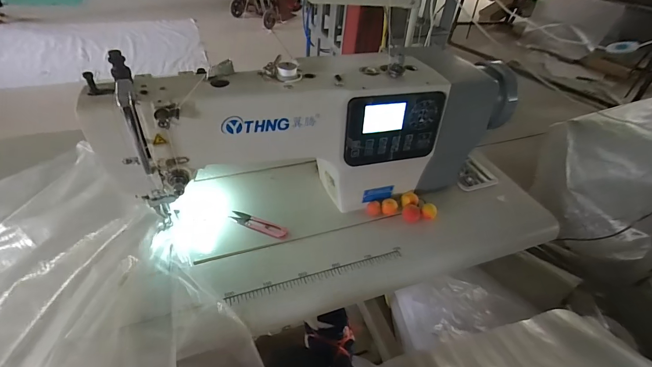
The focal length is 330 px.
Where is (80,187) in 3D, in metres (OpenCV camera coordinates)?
(-0.381, 0.006, 0.516)

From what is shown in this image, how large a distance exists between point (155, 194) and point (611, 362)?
3.032 ft

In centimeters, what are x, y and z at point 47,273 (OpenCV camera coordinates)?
(-31.6, 10.2, 37.8)

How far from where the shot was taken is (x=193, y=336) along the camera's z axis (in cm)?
40.2

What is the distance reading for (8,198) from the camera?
526 millimetres

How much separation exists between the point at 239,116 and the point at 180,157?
9.0 cm

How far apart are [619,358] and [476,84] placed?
2.183 ft

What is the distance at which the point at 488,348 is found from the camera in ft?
2.357

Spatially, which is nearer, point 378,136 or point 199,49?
point 378,136

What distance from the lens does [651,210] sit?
1.002 meters

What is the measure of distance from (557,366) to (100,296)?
0.834 meters

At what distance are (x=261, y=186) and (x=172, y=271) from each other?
0.217 meters

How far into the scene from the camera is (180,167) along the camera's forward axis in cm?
42.1

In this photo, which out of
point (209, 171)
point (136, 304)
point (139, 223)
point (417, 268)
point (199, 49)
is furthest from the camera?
point (199, 49)

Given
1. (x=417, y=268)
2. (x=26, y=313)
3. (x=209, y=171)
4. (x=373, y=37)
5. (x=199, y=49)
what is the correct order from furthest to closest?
(x=199, y=49) → (x=373, y=37) → (x=209, y=171) → (x=417, y=268) → (x=26, y=313)

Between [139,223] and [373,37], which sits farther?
[373,37]

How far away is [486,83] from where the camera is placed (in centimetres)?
52.3

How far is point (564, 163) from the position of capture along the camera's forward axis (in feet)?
4.542

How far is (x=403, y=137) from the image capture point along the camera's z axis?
0.480 m

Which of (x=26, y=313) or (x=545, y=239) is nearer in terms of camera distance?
(x=26, y=313)

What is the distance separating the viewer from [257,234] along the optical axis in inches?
20.41

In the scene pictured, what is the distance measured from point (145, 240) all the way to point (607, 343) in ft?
3.201

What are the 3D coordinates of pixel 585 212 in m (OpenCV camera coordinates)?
(1.026, 0.113, 1.315)
